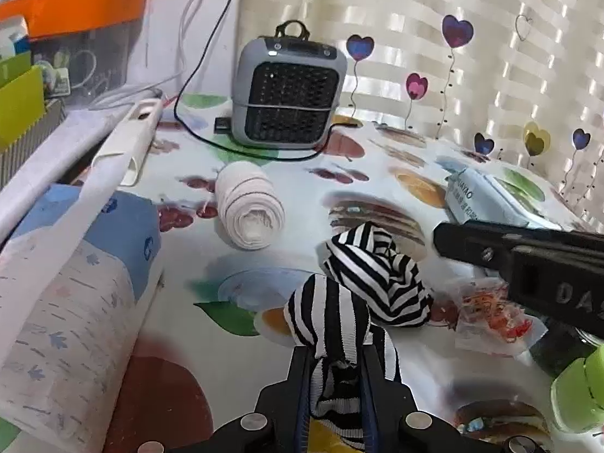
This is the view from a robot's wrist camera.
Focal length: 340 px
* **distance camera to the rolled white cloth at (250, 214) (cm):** 22
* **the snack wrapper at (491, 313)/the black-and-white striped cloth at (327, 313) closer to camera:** black-and-white striped cloth
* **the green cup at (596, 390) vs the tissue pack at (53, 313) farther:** green cup
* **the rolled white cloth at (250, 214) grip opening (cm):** 5
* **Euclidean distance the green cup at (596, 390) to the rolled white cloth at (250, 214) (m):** 0.27
